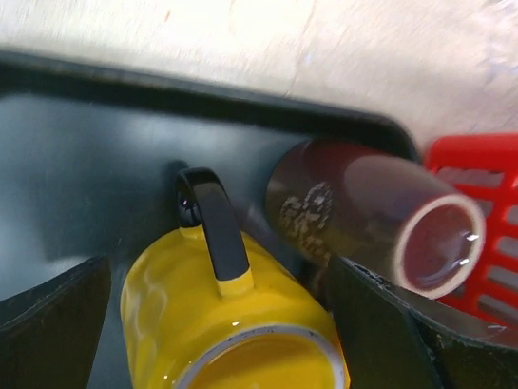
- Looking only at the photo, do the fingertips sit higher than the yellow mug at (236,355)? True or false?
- True.
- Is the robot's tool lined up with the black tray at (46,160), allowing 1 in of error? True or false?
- false
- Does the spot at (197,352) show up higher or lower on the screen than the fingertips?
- In the picture, the spot at (197,352) appears lower than the fingertips.
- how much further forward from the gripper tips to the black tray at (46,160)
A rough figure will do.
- The black tray at (46,160) is 5 cm ahead.
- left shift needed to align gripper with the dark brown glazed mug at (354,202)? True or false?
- false
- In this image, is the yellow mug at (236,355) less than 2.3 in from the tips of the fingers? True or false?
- true
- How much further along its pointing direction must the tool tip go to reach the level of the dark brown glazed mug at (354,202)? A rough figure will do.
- I'd say 2 cm.
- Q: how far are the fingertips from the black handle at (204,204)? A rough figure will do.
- Estimated at 3 cm.
